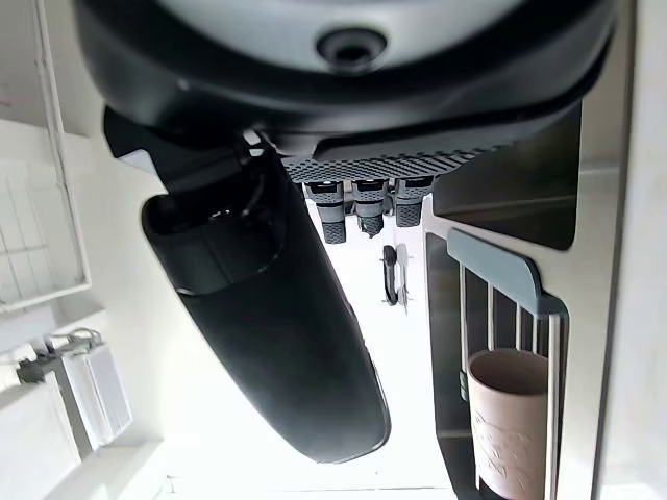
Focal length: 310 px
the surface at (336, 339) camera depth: 0.068m
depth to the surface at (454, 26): 0.039m
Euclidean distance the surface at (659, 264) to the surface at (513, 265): 0.102m
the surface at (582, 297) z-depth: 0.157m
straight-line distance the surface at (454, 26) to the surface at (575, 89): 0.027m
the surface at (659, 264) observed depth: 0.116m
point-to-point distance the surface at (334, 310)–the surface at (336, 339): 0.007m
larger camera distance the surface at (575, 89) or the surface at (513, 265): the surface at (513, 265)
